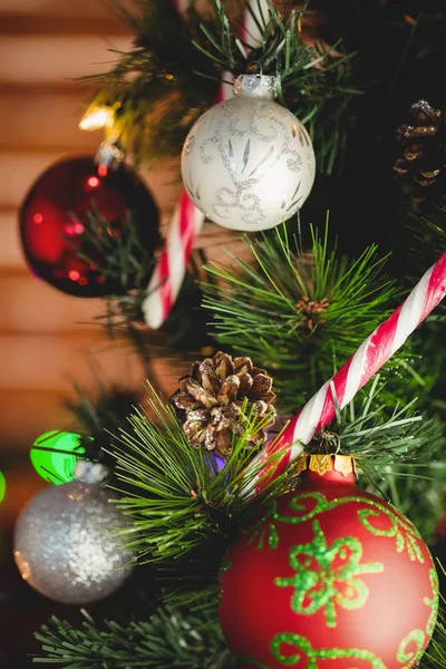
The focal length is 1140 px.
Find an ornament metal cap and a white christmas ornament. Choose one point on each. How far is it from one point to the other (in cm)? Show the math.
Ornament metal cap: pixel (326, 463), depth ≈ 44.8 cm
White christmas ornament: pixel (249, 160), depth ≈ 46.1 cm
Gap across the image ≈ 12.5 cm
Depth gap = 46.1 − 44.8 = 1.3 cm
Straight-line distance = √(gap across the image² + depth gap²) = √(12.5² + 1.3²) = 12.6 cm
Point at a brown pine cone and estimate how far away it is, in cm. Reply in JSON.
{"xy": [223, 401], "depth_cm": 47.7}
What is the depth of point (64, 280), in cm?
60.2
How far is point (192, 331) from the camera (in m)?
0.59
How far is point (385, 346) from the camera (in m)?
0.47
